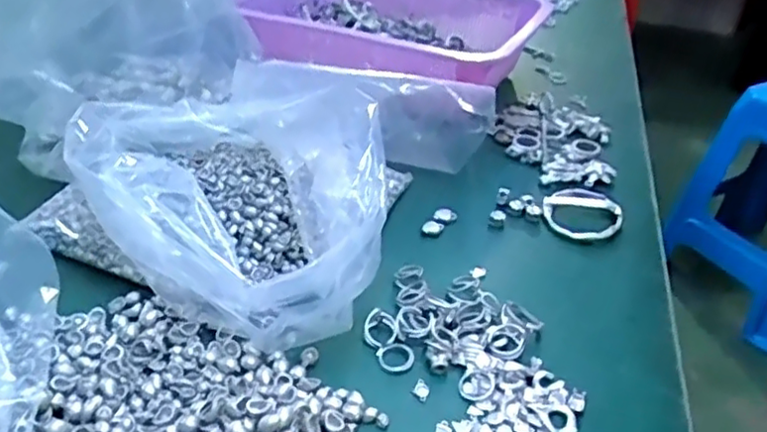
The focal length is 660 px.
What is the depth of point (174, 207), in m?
0.389
